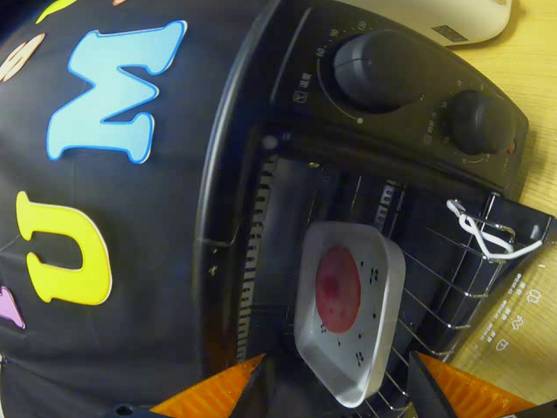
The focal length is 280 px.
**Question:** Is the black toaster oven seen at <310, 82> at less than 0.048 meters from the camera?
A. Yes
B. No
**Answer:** B

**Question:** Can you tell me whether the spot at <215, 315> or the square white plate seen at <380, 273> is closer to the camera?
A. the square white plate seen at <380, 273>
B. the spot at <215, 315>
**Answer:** B

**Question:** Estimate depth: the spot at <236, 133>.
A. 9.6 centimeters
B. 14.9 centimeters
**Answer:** A

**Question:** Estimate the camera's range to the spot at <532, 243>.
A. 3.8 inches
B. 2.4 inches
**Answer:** A

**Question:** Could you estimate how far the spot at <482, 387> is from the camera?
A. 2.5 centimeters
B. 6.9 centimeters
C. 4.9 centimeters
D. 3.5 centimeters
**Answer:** B

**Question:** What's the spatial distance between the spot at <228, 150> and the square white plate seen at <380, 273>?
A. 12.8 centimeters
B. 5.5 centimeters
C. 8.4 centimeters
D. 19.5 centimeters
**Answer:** A

